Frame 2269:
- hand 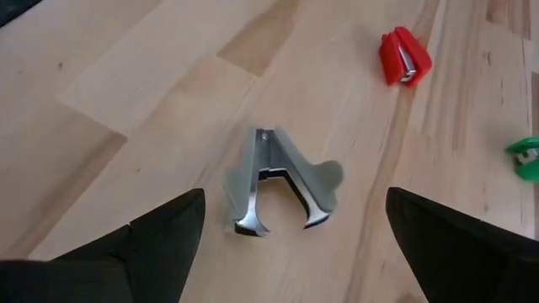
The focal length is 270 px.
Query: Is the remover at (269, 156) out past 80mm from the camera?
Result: Yes.
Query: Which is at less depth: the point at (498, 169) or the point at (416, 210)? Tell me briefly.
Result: The point at (416, 210) is nearer.
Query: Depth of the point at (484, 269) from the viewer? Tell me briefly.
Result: Maybe 64mm.
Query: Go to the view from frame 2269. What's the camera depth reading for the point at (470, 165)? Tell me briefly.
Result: 167mm or so.
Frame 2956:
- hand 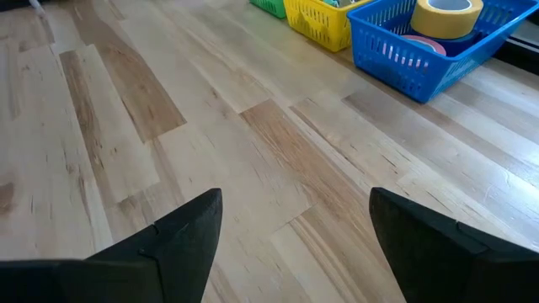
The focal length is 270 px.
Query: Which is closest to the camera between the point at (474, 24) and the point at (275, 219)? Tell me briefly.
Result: The point at (275, 219) is closest.
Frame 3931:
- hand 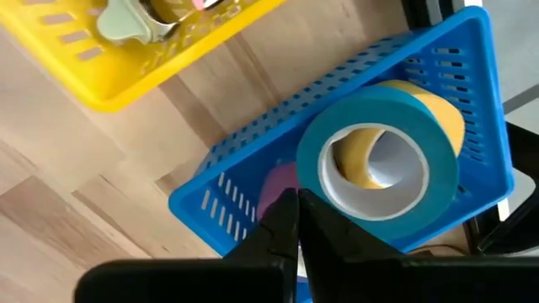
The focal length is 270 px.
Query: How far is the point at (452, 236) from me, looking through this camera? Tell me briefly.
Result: I'd estimate 248mm.
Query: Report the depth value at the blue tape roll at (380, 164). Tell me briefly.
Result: The blue tape roll at (380, 164) sits about 135mm away.
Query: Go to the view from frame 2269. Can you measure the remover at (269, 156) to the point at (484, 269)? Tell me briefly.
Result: It's about 90mm.
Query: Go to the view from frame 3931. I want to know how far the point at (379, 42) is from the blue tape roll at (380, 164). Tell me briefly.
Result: Roughly 67mm in a straight line.
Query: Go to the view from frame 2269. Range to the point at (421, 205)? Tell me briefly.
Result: 86mm or so.
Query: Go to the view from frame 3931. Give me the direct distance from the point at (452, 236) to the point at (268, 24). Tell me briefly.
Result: I'd say 246mm.
